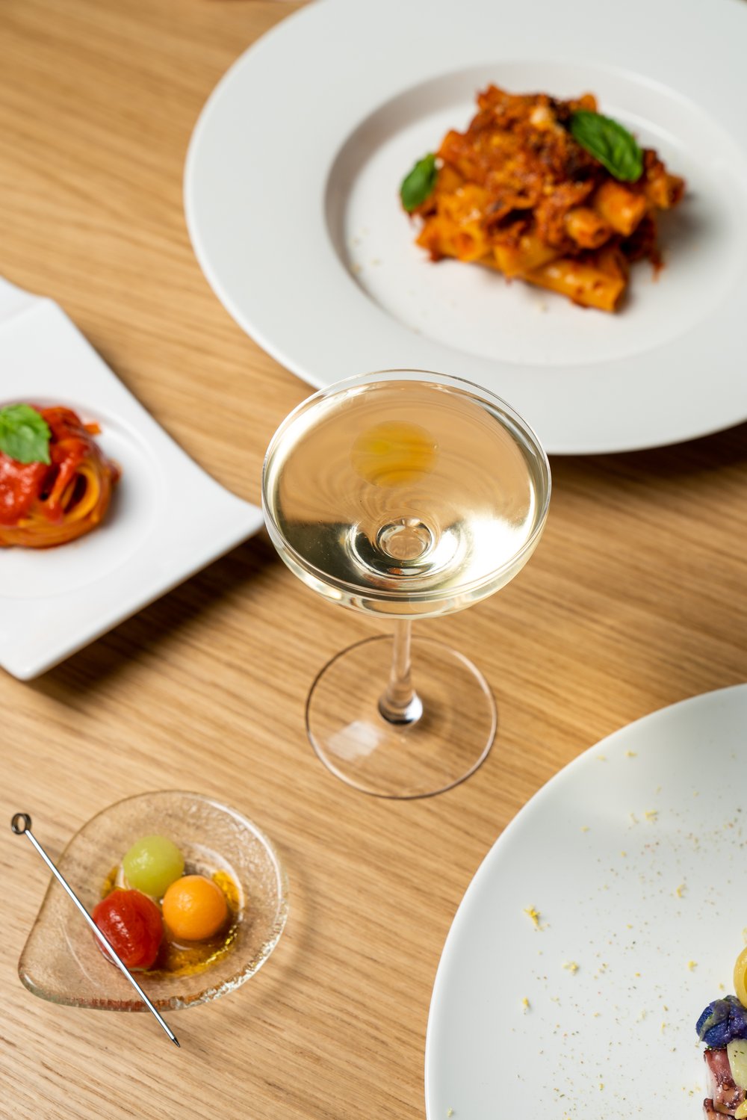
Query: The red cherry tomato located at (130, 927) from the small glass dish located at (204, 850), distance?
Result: Just about 4.6 centimeters.
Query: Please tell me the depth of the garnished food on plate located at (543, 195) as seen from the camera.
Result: About 71.8 centimeters from the camera.
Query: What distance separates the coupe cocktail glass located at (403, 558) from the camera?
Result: It's 54.8 centimeters away.
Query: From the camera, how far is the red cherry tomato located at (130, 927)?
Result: Depth: 54.3 centimeters.
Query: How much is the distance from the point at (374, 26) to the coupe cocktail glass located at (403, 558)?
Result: approx 39.3 centimeters
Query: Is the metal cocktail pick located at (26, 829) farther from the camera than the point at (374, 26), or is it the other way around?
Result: The point at (374, 26), it's more distant.
